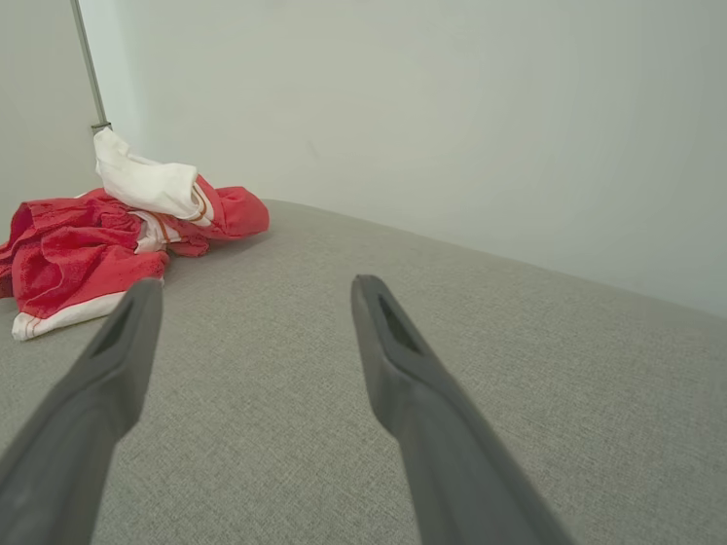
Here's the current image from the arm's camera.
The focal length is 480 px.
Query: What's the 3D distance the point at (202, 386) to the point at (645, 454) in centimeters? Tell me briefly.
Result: ~23.9 cm
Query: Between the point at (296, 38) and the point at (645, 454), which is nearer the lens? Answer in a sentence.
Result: The point at (645, 454) sits closer.
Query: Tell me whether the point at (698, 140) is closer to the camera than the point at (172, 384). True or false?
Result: False
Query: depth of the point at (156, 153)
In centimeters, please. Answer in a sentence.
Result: I'd estimate 105.5 cm.
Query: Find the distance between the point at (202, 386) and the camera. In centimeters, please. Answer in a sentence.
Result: The depth is 29.4 cm.
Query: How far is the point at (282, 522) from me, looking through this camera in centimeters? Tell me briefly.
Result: 22.4 cm, roughly.
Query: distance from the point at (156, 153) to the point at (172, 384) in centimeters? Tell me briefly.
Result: Around 91.6 cm.
